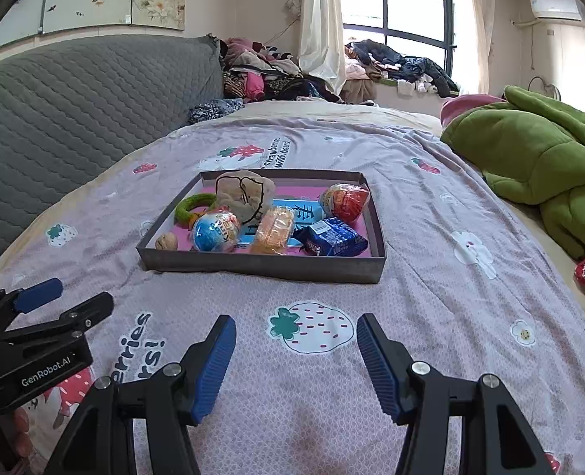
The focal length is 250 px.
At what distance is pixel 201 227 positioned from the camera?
10.61 inches

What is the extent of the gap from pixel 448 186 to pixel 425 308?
1.122ft

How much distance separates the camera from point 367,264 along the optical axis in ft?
0.828

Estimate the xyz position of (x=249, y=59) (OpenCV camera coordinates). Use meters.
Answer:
(-0.334, -1.365, 1.565)

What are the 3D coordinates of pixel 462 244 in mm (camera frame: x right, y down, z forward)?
(239, 7, 299)

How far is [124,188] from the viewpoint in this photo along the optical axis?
48.8 centimetres

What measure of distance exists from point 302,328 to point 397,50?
3515 millimetres

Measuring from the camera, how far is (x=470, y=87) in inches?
73.17

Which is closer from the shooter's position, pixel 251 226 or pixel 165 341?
pixel 165 341

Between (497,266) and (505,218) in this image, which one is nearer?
(497,266)

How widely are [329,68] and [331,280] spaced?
238.1 centimetres

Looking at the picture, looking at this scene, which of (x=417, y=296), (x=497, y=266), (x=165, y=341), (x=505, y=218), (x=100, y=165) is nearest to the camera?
(x=165, y=341)

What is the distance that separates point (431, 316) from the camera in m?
0.212

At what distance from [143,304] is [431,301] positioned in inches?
12.29

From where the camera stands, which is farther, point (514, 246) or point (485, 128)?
point (485, 128)

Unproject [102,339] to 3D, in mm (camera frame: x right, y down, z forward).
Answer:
(-202, 104, 195)

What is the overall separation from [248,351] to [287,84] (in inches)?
76.90

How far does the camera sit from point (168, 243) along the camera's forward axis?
0.290 m

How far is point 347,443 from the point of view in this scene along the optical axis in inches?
4.88

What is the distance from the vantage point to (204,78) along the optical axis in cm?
125.0

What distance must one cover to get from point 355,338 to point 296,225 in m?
0.188

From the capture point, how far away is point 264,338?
20.4 centimetres

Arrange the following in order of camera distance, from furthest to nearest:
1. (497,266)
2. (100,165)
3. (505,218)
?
(100,165) → (505,218) → (497,266)
